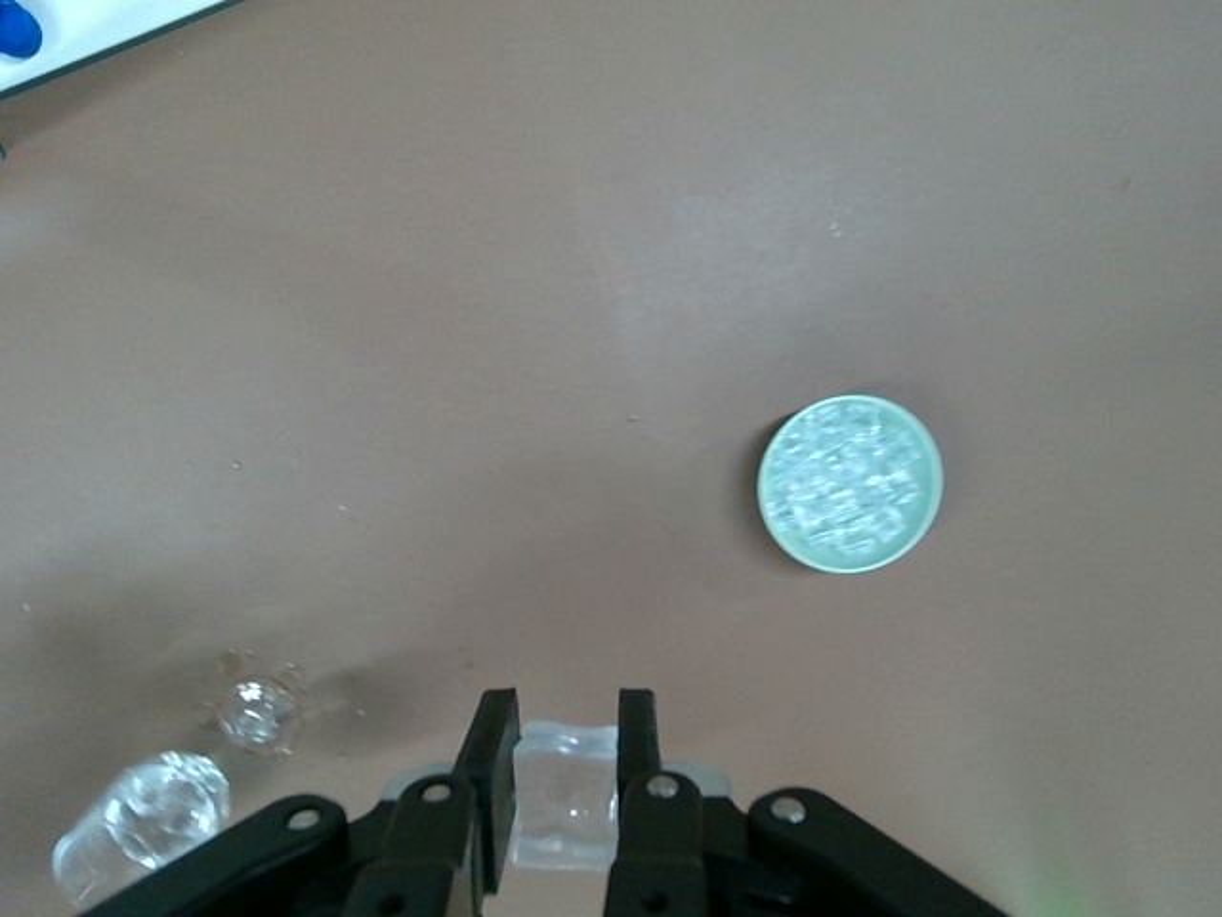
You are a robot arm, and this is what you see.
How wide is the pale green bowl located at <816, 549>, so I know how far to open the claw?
Maybe 5.4 in.

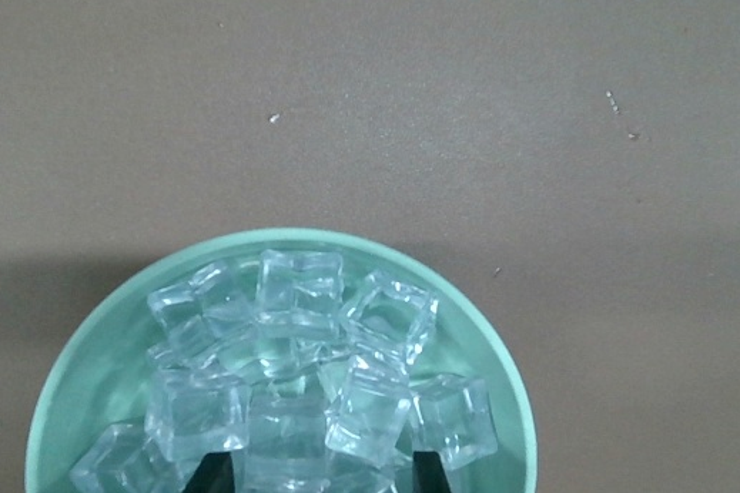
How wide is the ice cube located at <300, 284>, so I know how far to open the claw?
Maybe 1.0 in.

